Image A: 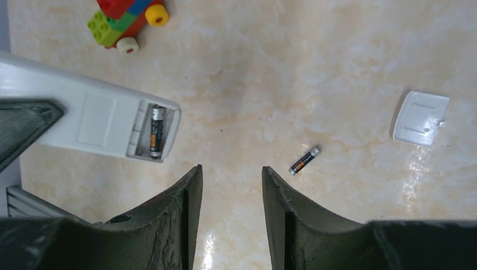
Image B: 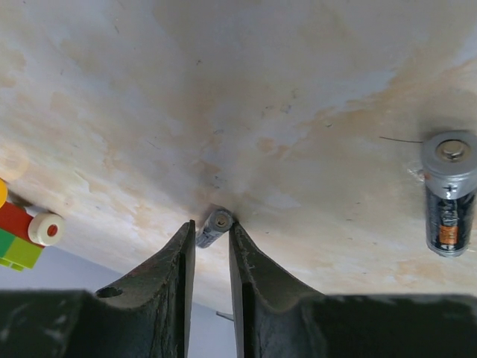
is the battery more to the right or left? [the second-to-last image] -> right
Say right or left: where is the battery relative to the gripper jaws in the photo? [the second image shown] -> right
